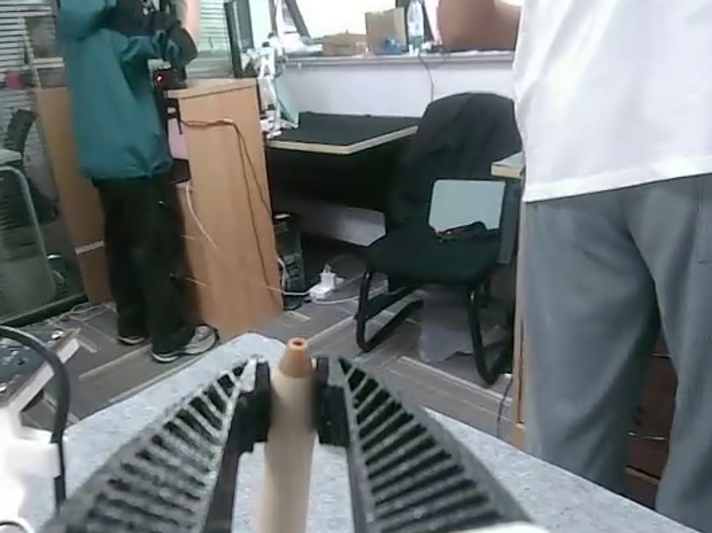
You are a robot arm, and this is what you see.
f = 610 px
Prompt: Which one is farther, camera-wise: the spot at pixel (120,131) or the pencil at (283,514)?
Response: The spot at pixel (120,131)

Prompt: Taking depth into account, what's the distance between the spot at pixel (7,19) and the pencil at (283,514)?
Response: Approximately 2.70 metres

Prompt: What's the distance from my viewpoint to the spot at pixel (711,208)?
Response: Approximately 0.60 metres

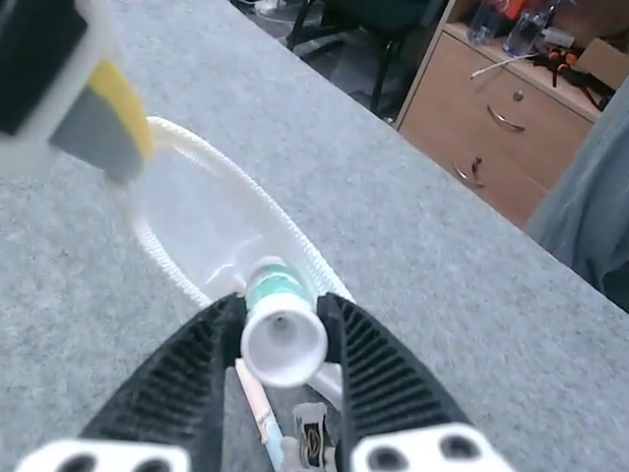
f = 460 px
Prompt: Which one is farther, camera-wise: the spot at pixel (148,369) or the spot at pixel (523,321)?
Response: The spot at pixel (523,321)

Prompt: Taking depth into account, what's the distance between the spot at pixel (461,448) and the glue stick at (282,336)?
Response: Approximately 0.06 metres

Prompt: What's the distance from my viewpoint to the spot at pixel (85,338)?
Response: Approximately 0.32 metres

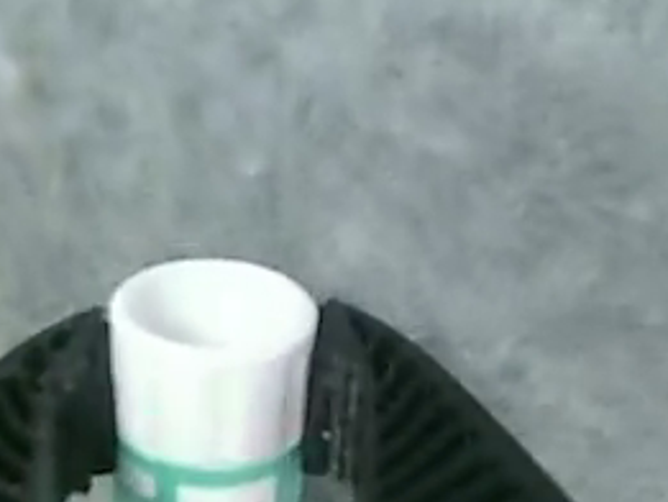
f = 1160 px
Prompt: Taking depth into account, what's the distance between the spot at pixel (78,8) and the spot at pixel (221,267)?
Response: Approximately 0.03 metres

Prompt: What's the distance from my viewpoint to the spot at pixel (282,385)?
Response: Approximately 0.12 metres

